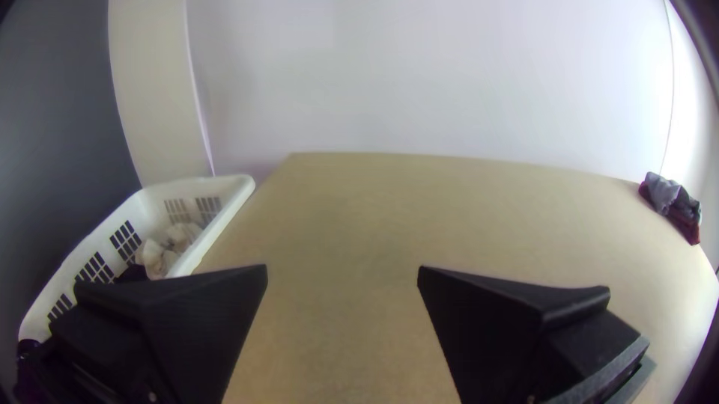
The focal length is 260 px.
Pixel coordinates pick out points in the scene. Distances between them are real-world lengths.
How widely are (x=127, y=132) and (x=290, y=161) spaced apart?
0.943 meters

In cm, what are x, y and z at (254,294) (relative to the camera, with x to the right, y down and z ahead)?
(-3.4, 3.4, 9.2)

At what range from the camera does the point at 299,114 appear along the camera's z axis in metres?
0.669

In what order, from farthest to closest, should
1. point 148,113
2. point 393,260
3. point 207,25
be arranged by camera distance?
point 148,113, point 207,25, point 393,260

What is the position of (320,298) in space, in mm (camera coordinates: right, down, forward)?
(-21, 91, 247)

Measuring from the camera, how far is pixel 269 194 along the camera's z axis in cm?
43.6

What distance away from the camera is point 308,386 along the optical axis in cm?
16.8

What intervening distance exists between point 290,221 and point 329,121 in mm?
390

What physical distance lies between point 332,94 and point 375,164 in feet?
0.809

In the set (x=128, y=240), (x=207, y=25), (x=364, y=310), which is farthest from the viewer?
(x=207, y=25)

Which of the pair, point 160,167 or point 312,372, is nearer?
point 312,372

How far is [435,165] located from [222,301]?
0.496m

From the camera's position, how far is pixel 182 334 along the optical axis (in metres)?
0.051

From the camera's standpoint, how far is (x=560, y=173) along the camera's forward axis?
17.87 inches

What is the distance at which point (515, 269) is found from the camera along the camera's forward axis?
24.8cm

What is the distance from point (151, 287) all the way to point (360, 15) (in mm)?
660

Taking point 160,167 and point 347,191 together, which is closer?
point 347,191

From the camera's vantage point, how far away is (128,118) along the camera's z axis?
80.5cm

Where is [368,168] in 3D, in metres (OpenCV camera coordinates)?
(0.052, -0.075, 0.500)

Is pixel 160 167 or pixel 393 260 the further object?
pixel 160 167

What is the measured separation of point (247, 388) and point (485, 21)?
784 millimetres

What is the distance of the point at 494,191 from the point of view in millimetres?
399

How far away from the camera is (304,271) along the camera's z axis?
28.0 cm
